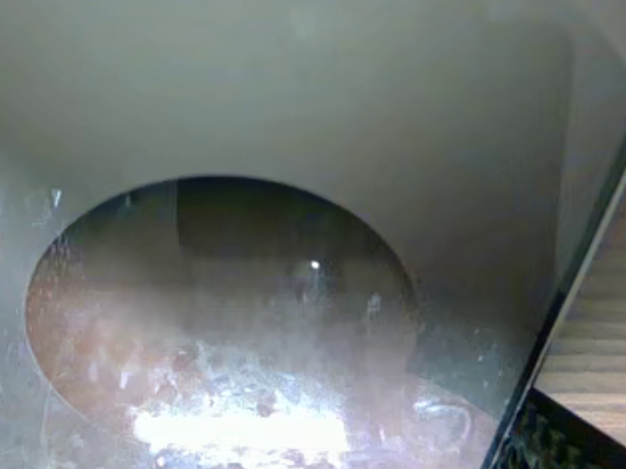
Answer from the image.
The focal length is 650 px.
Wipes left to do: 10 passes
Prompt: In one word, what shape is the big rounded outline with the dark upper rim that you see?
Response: Oval

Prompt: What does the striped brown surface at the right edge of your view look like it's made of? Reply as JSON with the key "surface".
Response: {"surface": "wood"}

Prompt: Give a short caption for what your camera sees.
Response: Close-up of a smudged, shiny surface

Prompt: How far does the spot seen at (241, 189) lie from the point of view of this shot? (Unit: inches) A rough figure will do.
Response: Around 3 inches

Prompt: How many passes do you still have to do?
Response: 10 passes

